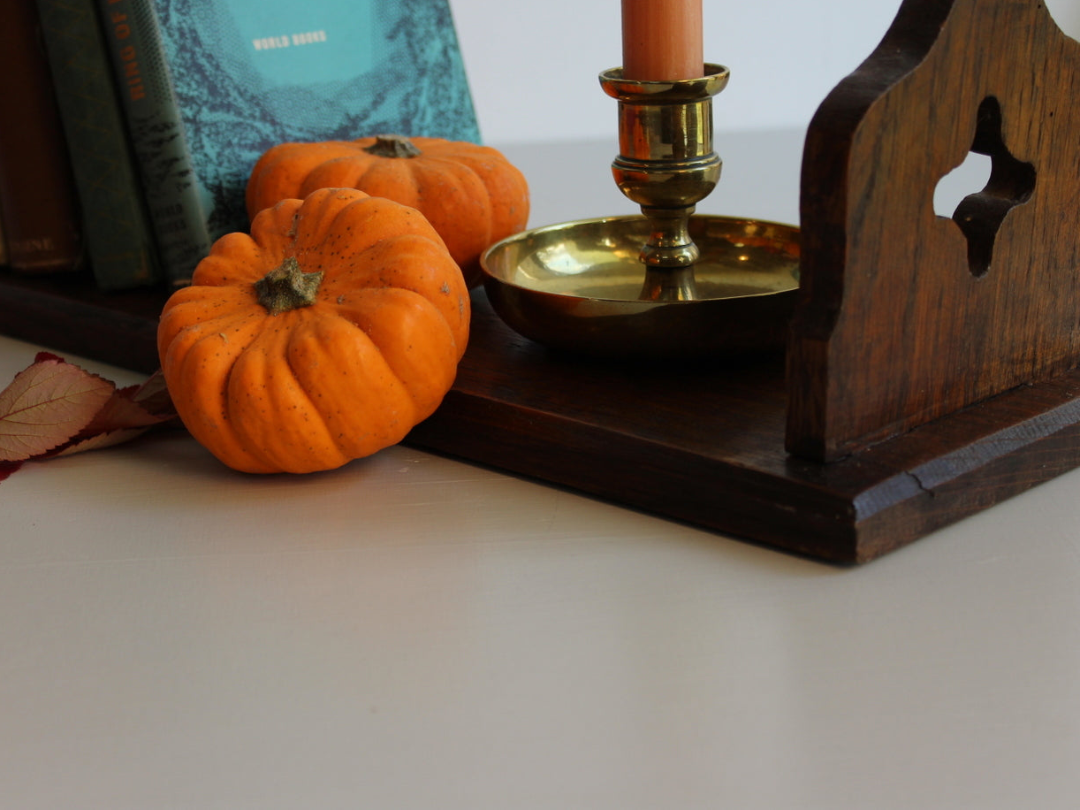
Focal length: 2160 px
| the orange mini pumpkin at (314, 333) real width | 94 mm. |
| the brass candlestick at (652, 248) real width | 101 mm. |
| the orange mini pumpkin at (314, 333) camera distance | 634 mm. |
| line length the orange mini pumpkin at (314, 333) to the brass candlestick at (652, 248) | 131 mm. |
| object length the candlestick stem at (667, 168) | 68 mm. |
